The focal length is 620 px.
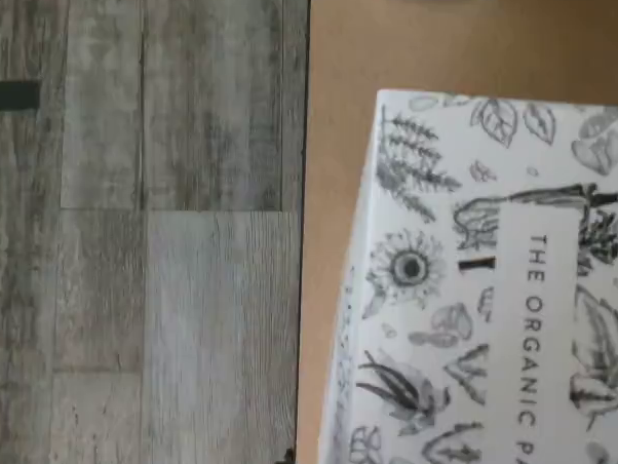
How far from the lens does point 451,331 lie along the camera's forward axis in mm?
114

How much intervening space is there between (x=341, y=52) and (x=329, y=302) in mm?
124

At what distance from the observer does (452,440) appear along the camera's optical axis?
112 mm

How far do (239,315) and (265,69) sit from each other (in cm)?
15.3

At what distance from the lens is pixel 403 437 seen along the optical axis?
114 mm

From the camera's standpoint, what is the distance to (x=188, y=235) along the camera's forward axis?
0.379 meters

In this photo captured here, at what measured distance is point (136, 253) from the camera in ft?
1.243

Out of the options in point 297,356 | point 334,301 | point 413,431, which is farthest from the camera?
point 297,356

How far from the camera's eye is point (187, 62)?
389 mm

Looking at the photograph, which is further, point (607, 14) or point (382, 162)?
point (607, 14)

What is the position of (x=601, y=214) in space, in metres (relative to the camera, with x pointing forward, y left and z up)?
(0.115, -0.054, 0.003)

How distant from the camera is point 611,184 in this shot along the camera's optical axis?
4.55 inches

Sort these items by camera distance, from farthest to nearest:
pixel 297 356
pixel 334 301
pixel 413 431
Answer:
pixel 297 356
pixel 334 301
pixel 413 431

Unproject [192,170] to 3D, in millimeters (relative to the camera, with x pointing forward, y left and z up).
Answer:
(383, 72, 38)

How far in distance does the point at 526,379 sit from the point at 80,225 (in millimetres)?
325

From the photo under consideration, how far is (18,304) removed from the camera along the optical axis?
0.378 metres

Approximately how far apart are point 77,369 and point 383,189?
1.012 ft

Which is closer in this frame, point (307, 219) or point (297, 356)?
point (307, 219)

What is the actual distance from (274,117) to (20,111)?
0.517ft

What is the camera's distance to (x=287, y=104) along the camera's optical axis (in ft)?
1.264

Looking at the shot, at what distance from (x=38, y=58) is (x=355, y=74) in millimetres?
211

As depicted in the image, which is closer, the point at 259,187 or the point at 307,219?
the point at 307,219

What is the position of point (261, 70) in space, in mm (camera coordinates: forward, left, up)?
(388, 30, 100)
